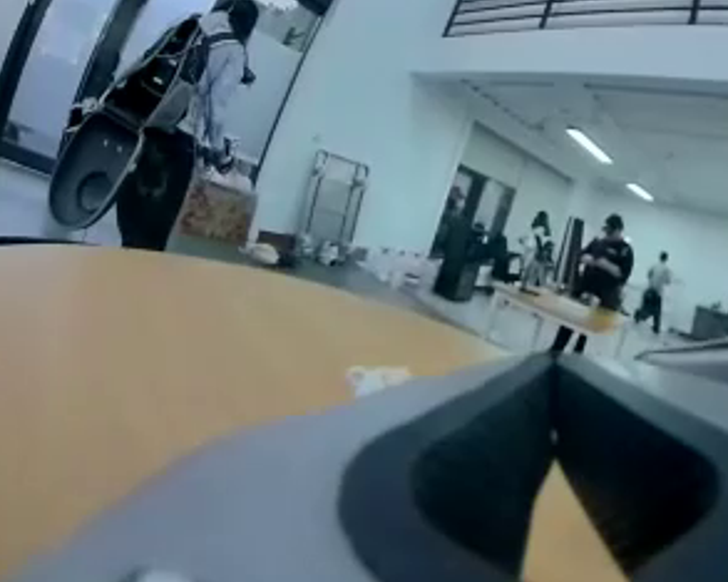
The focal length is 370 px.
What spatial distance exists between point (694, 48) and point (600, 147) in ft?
7.253

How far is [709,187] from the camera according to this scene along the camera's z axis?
3335 mm

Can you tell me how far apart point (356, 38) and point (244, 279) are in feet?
11.087

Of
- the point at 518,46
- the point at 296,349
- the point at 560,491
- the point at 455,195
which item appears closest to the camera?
the point at 560,491

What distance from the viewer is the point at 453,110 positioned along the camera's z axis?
3.959 meters

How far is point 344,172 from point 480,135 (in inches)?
75.63

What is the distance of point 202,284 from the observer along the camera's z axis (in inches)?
25.91

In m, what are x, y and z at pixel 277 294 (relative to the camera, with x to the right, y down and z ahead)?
(-0.154, 0.009, 0.726)

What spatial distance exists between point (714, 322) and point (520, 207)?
3280mm

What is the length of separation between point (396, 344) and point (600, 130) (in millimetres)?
4005

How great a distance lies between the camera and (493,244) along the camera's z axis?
4.857 m

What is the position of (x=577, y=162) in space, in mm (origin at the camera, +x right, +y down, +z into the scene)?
(2875, -1694, 4374)

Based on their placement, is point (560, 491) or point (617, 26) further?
point (617, 26)

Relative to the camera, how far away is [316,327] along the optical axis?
26.19 inches

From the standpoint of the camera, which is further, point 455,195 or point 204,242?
point 455,195

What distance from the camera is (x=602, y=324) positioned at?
237.7cm

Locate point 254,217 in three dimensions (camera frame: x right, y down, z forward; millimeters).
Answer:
(-997, -615, 3560)

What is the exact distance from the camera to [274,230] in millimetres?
3675

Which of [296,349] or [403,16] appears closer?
[296,349]

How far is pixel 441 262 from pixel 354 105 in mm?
2145

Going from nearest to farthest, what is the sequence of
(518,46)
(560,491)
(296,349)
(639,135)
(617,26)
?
(560,491) → (296,349) → (617,26) → (518,46) → (639,135)

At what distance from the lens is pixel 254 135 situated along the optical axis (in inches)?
136.95

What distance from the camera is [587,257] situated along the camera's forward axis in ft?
9.425
